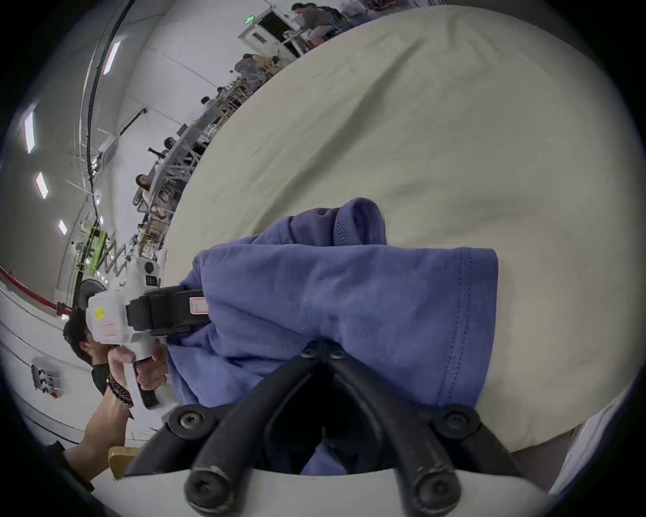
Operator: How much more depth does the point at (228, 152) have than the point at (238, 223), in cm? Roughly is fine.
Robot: about 23 cm
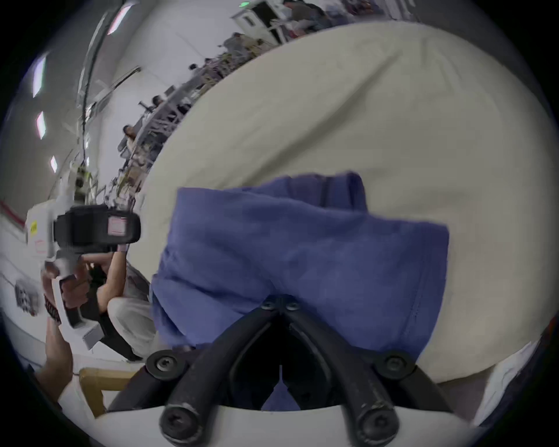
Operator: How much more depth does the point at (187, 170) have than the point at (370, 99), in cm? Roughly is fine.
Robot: about 21 cm
